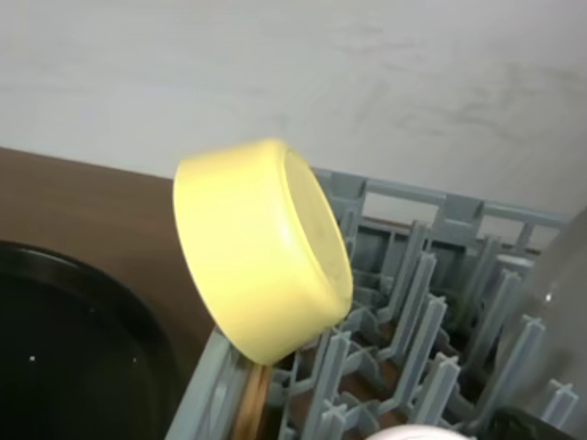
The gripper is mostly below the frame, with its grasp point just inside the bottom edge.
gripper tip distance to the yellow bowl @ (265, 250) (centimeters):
11.4
